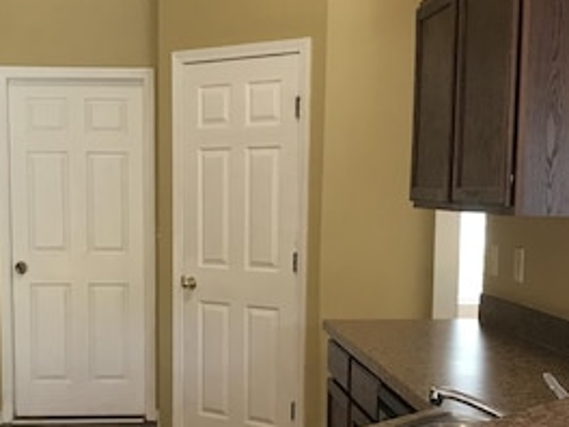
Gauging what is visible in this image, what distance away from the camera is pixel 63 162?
6274mm

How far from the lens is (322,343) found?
511 cm

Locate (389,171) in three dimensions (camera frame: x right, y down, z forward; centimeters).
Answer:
(49, -19, 513)

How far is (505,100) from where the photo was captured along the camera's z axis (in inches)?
119

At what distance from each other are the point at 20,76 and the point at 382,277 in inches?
99.4

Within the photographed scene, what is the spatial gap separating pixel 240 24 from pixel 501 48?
8.16ft

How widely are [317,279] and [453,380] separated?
2.16m

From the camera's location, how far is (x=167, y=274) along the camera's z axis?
5.74 metres

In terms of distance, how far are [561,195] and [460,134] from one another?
0.53 meters

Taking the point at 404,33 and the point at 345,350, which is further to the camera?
the point at 404,33

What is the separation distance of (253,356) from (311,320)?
44 cm

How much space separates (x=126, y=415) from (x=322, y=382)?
1.71m

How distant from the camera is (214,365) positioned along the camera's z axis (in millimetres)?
5531

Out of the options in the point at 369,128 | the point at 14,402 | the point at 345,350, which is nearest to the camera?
the point at 345,350

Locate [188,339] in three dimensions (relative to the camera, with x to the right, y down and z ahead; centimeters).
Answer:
(-52, 68, 562)

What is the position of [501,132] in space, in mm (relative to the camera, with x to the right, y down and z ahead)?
(603, -221, 3039)

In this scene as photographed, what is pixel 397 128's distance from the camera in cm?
513

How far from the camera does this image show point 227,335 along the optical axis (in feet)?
18.0

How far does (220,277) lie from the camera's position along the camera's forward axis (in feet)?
18.0

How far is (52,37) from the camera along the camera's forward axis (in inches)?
243

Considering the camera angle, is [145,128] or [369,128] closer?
[369,128]

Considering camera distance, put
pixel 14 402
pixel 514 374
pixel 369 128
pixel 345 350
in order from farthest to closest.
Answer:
pixel 14 402 → pixel 369 128 → pixel 345 350 → pixel 514 374

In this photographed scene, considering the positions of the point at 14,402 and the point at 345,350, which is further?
the point at 14,402
